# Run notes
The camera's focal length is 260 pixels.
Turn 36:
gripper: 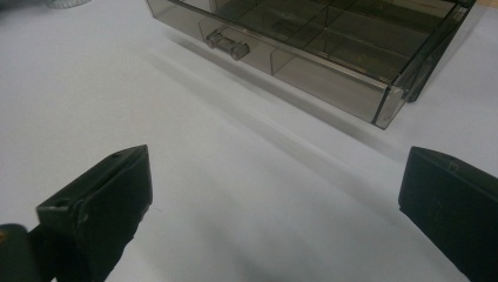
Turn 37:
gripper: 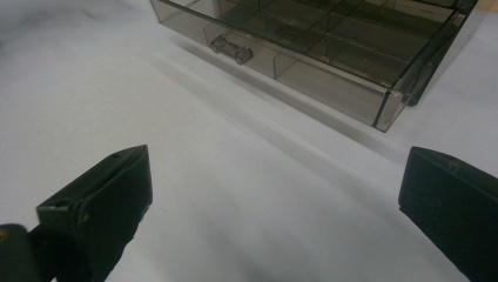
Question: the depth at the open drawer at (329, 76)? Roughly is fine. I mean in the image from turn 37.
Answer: 145 millimeters

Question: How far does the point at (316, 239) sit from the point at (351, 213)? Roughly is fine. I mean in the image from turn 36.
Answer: 26 millimeters

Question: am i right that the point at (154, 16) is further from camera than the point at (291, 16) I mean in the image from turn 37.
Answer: Yes

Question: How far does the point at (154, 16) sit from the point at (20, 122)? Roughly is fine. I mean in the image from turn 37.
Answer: 193 millimeters

